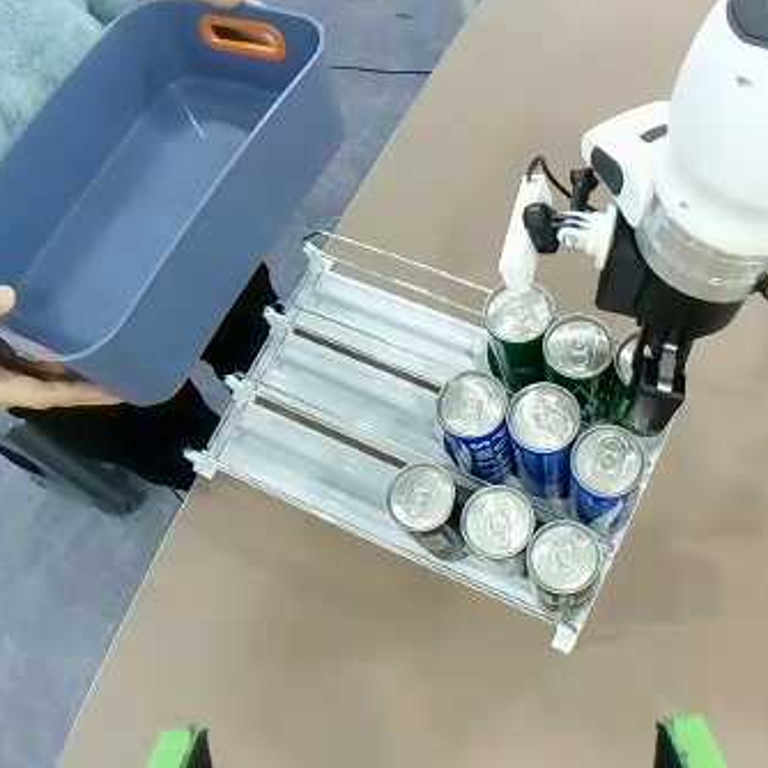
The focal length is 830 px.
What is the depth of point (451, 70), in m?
0.84
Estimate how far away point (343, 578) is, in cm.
71.0
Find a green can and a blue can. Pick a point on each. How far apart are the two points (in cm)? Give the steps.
Green can: pixel (578, 341), depth ≈ 58.5 cm
Blue can: pixel (541, 410), depth ≈ 57.4 cm
Gap in the image plane ≈ 5.9 cm
Depth gap = 58.5 − 57.4 = 1.1 cm
Straight-line distance = √(gap in the image plane² + depth gap²) = √(5.9² + 1.1²) = 6.0 cm
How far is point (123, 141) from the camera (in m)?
0.60
